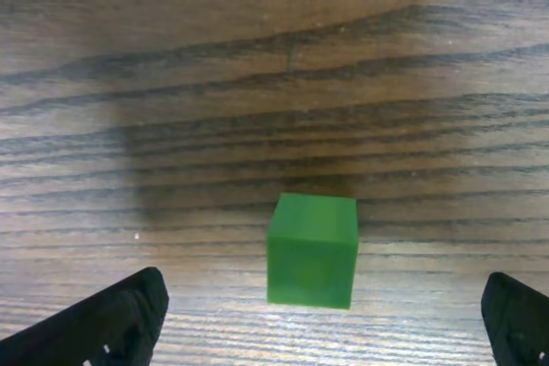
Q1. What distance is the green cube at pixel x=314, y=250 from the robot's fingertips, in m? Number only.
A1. 0.012

